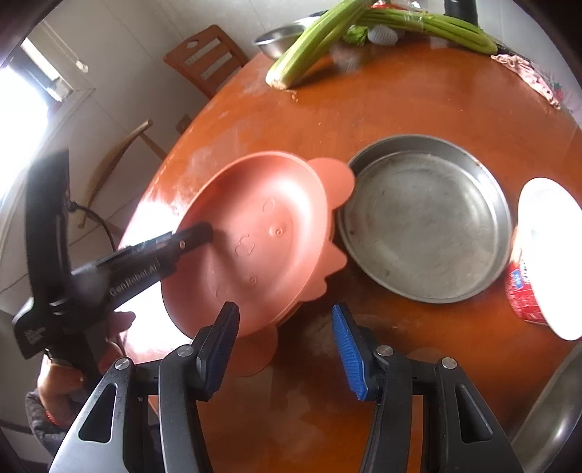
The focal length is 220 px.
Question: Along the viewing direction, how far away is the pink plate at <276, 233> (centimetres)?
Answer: 15.7

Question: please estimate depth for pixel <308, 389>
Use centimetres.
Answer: 12.8

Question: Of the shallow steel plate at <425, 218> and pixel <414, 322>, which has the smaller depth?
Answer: pixel <414, 322>

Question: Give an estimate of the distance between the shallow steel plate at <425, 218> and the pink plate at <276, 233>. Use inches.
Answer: 4.4

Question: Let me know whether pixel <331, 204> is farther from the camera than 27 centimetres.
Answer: No.

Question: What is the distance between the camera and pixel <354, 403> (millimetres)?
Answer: 114

